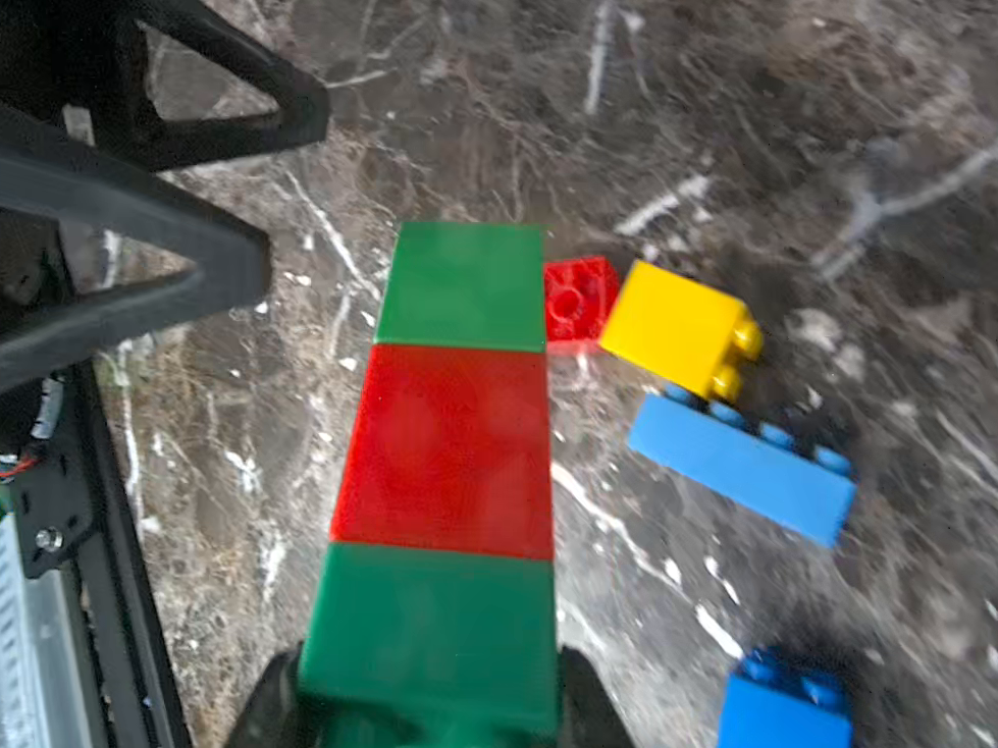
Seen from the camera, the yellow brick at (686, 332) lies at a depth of 23.0 centimeters.
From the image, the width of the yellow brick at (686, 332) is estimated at 3.2 centimeters.
